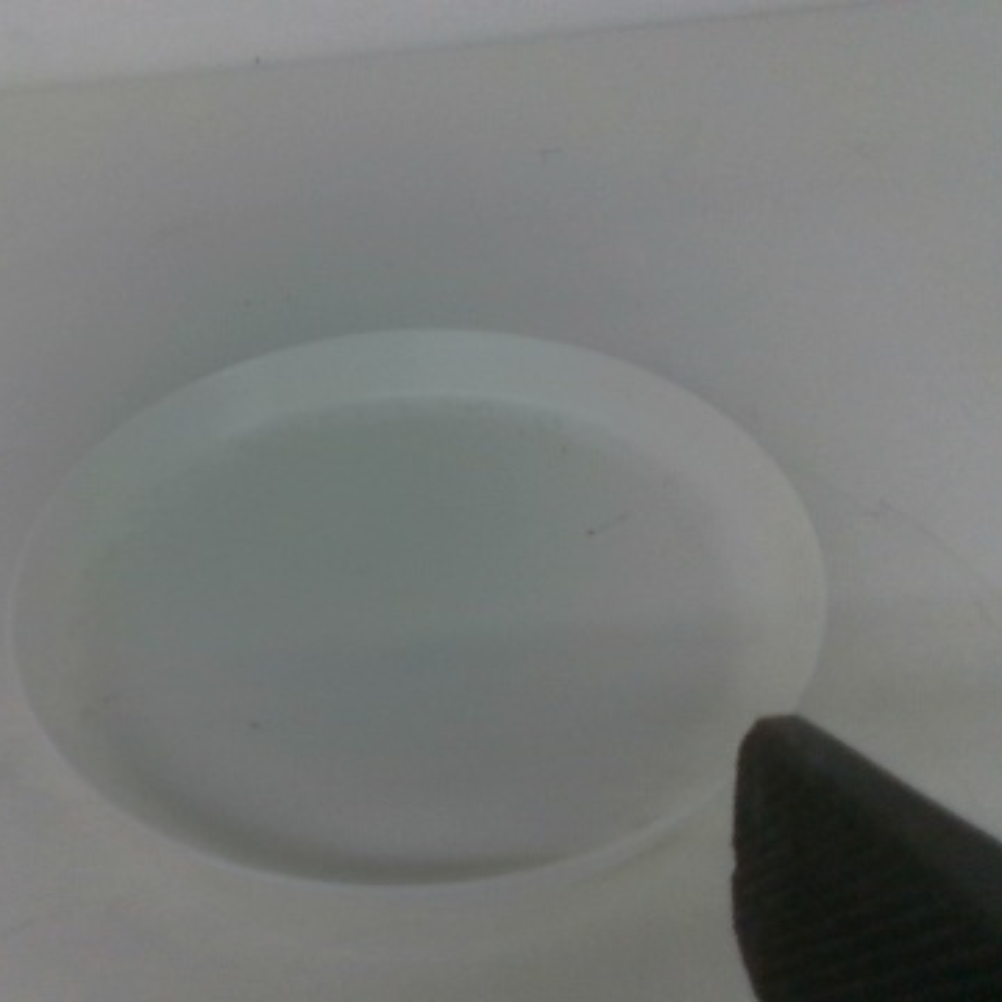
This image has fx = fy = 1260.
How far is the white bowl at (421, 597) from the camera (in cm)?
28.7
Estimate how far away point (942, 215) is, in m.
0.432
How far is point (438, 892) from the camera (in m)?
0.232
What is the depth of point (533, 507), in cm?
32.9
